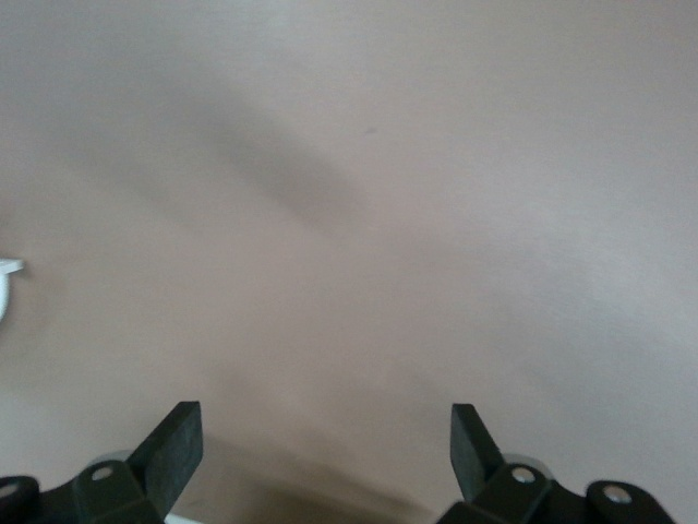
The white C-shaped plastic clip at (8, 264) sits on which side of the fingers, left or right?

left

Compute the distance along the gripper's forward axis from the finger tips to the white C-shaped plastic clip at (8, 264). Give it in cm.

17.9

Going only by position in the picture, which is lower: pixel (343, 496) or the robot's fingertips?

pixel (343, 496)

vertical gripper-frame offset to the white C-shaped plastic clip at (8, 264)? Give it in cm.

up 4.8

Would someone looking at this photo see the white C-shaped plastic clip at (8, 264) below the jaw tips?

no

